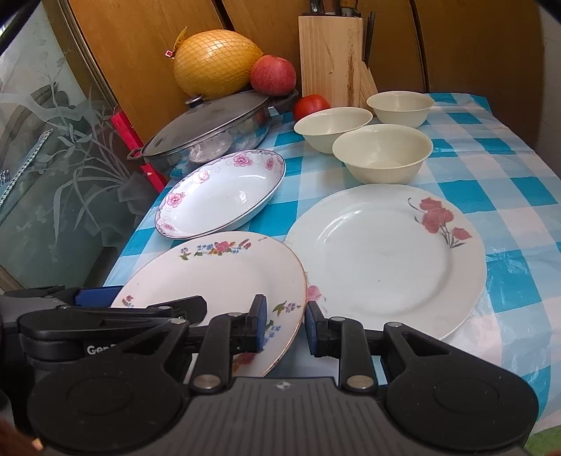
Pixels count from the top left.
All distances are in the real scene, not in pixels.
Straight-line distance, point (156, 59) to point (295, 96): 37.1 cm.
Along the camera's viewing axis, point (222, 332) is 8.4 cm out.
Between point (444, 219) and point (295, 96), the object deeper in the scene is point (295, 96).
